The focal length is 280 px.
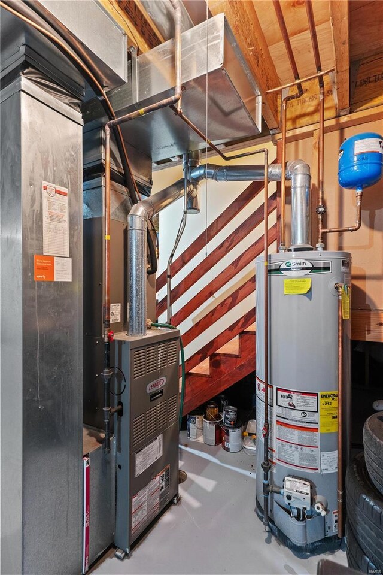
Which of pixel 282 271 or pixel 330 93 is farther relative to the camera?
pixel 330 93

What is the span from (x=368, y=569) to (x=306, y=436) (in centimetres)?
52

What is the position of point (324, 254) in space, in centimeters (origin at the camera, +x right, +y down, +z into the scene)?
(73, -18, 153)

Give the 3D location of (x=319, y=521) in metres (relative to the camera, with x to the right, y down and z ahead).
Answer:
(0.70, 1.27, 1.51)

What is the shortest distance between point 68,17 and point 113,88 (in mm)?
400

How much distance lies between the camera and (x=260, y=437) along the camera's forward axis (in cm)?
176

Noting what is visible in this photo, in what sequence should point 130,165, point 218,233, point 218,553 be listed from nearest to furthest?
1. point 218,553
2. point 130,165
3. point 218,233

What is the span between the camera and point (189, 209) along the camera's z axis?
252cm

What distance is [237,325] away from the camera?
2336mm

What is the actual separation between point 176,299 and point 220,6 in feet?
9.17

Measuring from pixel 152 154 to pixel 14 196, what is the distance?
1317 millimetres

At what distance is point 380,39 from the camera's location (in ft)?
5.99

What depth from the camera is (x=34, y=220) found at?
1162mm

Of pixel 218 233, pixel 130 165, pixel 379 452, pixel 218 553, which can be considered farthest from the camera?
pixel 218 233

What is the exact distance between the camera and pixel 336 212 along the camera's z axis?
203cm

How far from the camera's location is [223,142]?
2156mm

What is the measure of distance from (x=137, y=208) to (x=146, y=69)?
74cm

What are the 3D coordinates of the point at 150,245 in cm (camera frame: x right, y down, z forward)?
(-29, -30, 198)

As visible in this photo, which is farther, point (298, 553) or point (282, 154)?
point (282, 154)

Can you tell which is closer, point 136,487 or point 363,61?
point 136,487

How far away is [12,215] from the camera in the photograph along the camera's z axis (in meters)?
1.15

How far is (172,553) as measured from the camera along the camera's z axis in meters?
1.51

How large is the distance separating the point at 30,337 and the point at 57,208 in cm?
58
